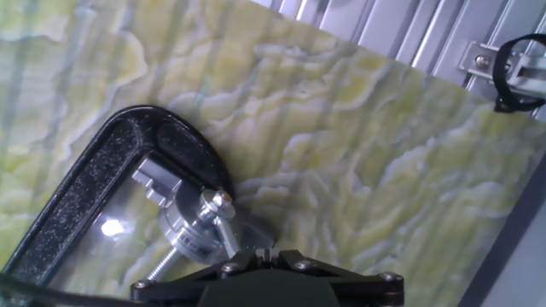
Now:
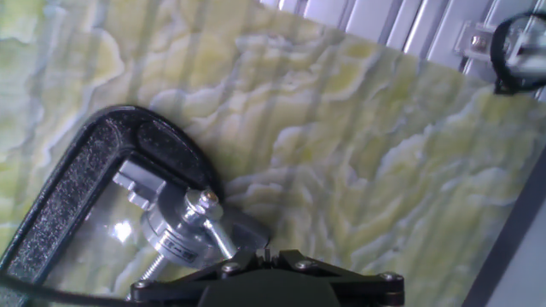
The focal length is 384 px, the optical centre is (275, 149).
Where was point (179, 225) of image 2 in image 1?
[194, 222]
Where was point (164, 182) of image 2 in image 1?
[180, 181]
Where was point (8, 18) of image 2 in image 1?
[39, 17]
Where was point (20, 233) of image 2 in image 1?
[37, 224]
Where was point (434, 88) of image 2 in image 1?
[438, 103]
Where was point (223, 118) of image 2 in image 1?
[238, 122]
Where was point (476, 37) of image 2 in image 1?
[480, 58]
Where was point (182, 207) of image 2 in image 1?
[197, 205]
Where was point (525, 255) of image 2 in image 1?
[517, 266]
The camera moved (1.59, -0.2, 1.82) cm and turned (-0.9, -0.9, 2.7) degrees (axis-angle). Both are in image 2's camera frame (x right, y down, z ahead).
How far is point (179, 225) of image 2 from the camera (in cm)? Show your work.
In image 1: (194, 222)
Lens distortion: small
Without the rotation = (194, 222) rotated by (0.9, 0.9, -2.7) degrees = (204, 219)
Shift in x = 204 − 179 = 25 px
Pixels from centre = 204 − 275 = -71 px
Depth = (focal length × move right − pixels from centre × move ahead) / shift = (384 × 1.59 − (-71) × 1.82) / 25 = (610.56 − (-129.22)) / 25 = 739.78 / 25 = 29.6 cm
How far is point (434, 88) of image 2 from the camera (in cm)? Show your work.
In image 1: (438, 103)
Lens distortion: small
Without the rotation = (438, 103) rotated by (0.9, 0.9, -2.7) degrees = (443, 89)
Shift in x = 443 − 434 = 9 px, too small to triangulate
Depth by eye ≈ 35.4 cm
